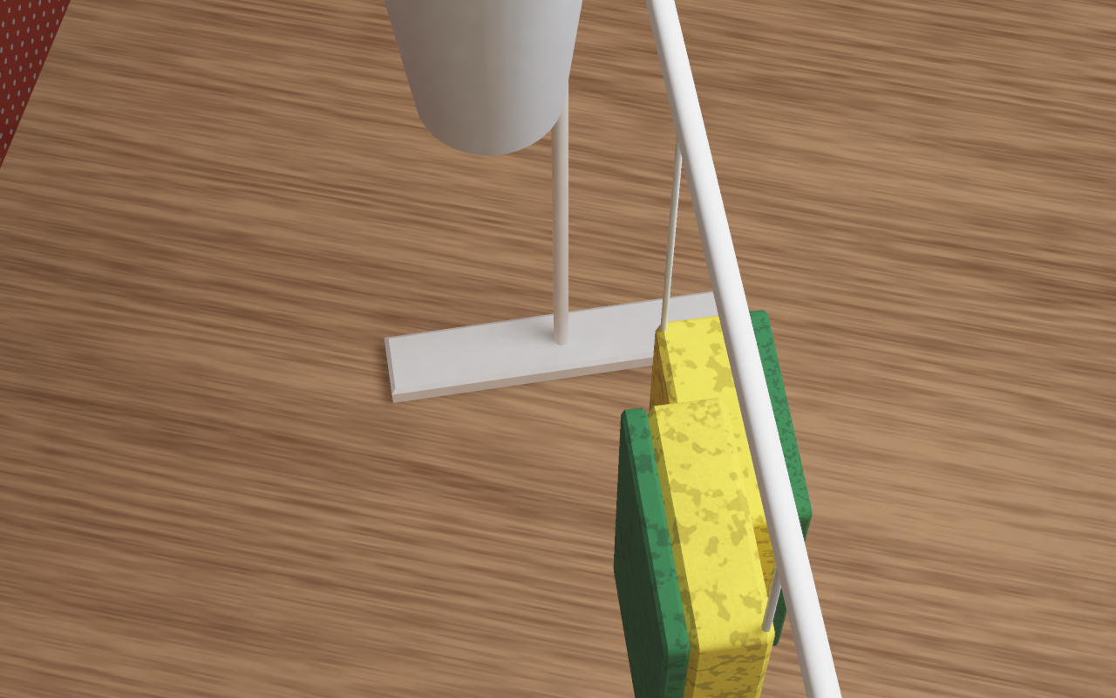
Input: How far from the sponge seen at x=688, y=557 is pixel x=314, y=358? Measure in cm.
Output: 49.5 centimeters
Input: What's the additional depth of pixel x=78, y=380 compared with the sponge seen at x=688, y=557? Measure in cm.
Output: 46.7 centimeters
Input: Looking at this photo, what's the depth of pixel x=640, y=461? Measure in cm.
Output: 46.3 centimeters
Input: Estimate the distance between the camera and pixel x=641, y=342. Measure in cm.
Output: 91.3 centimeters
Input: So which is further, pixel x=668, y=325 or pixel x=314, y=358?
Output: Pixel x=314, y=358
Input: Would you say pixel x=970, y=80 sits under 40 centimeters away from the camera? Yes or no?
Output: No
